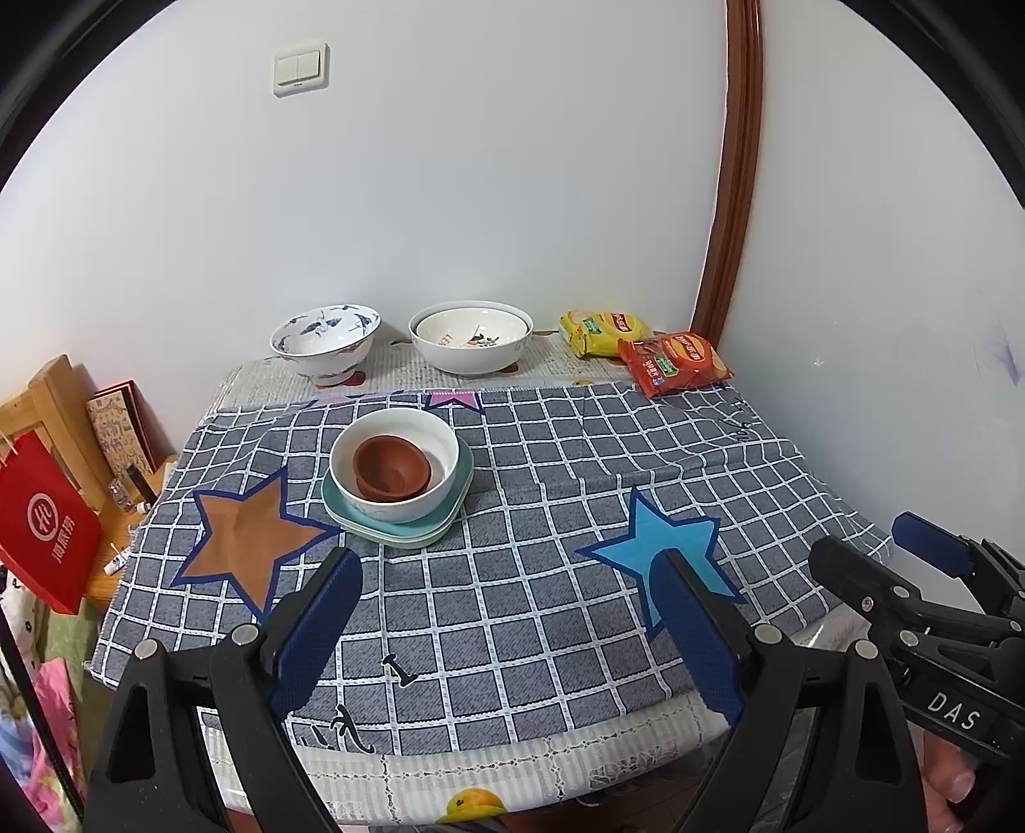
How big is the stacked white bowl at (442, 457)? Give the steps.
Physical size ~ 12.0 cm
Opposite edges: (329, 465), (457, 465)
Apparent size = 457 - 329 = 128 px
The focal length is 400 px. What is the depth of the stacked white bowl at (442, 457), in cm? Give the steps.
Distance from the camera = focal length * physical size / apparent size = 400 * 12.0 / 128 = 37.5 cm
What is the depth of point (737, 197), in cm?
58.5
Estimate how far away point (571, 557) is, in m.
0.359
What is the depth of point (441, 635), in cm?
29.3
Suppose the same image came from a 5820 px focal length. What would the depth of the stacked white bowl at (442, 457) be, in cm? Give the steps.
Distance from the camera = focal length * physical size / apparent size = 5820 * 12.0 / 128 = 545.6 cm
